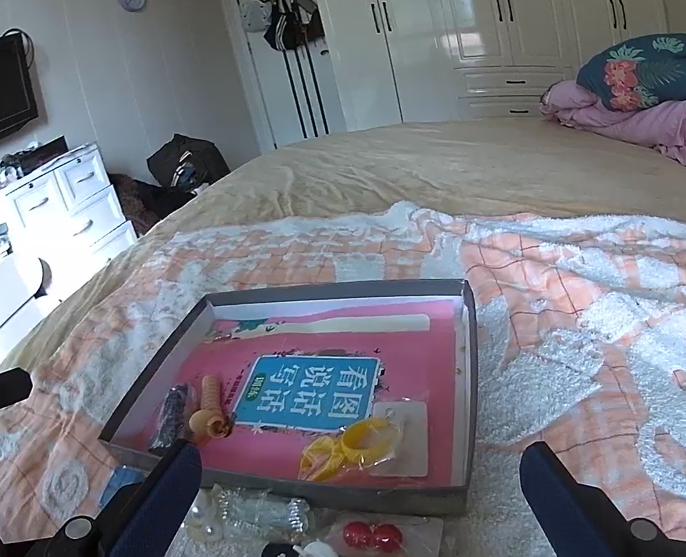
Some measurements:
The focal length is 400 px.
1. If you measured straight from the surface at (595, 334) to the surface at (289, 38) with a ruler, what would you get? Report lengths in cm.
339.5 cm
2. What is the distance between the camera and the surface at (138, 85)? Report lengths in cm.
203.7 cm
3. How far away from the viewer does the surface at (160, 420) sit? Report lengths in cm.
29.6 cm
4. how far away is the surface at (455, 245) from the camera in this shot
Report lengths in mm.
451 mm
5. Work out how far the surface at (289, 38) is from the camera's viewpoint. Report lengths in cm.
289.2 cm
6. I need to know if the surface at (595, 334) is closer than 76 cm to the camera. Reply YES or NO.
YES
